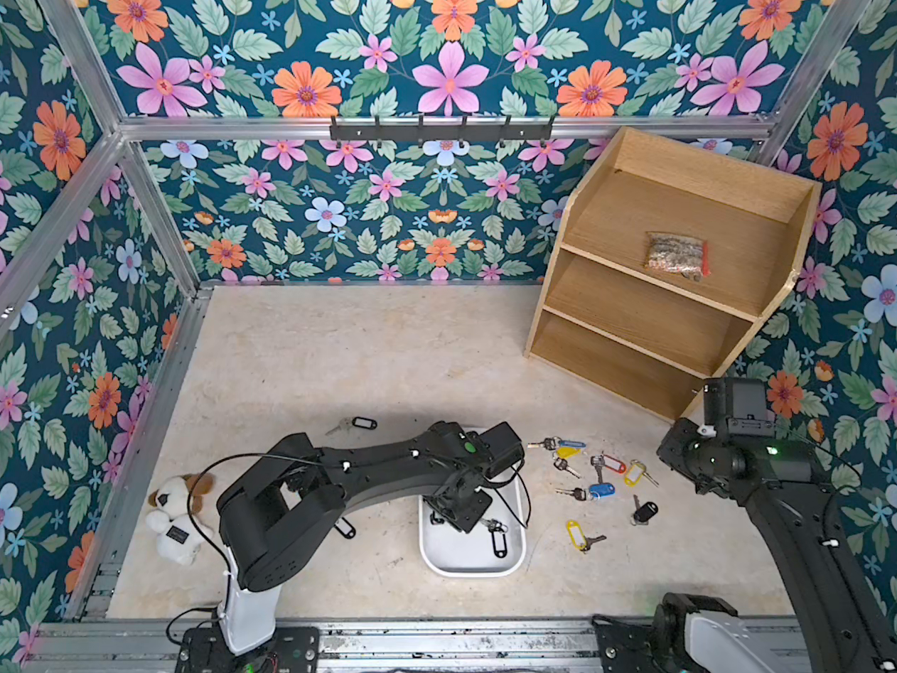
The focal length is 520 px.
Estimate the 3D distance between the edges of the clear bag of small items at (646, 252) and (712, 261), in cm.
9.7
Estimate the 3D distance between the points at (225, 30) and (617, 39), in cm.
63.3
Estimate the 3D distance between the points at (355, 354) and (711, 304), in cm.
66.0
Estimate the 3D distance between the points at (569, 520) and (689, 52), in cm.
80.6
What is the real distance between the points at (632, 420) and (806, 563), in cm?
54.5
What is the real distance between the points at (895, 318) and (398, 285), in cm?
88.4
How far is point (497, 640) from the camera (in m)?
0.765
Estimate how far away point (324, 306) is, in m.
1.192
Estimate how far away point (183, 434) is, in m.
0.985
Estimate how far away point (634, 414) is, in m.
1.008
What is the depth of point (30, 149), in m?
0.766
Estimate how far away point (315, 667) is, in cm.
74.2
